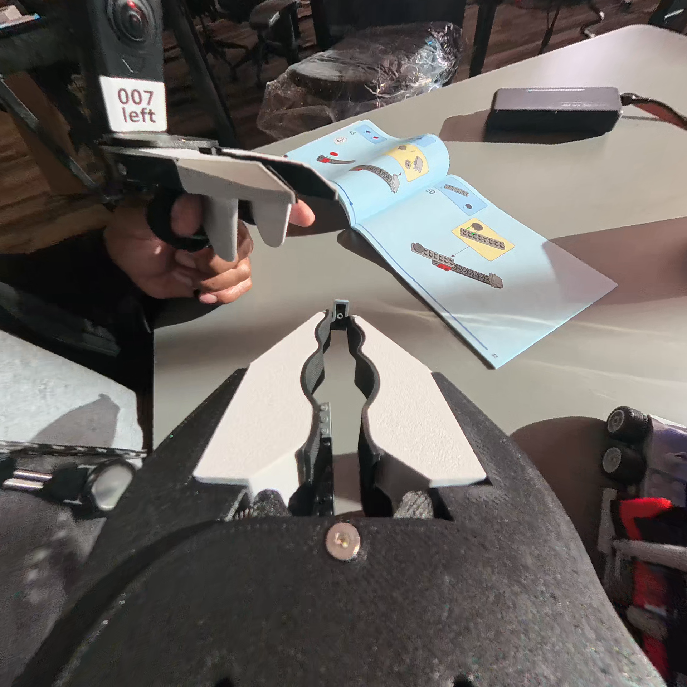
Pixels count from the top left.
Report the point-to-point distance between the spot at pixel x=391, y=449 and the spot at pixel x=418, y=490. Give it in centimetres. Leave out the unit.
1.1
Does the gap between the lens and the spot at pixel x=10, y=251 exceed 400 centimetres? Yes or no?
no
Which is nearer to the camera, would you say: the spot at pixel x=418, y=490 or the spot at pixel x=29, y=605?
spot at pixel x=418, y=490
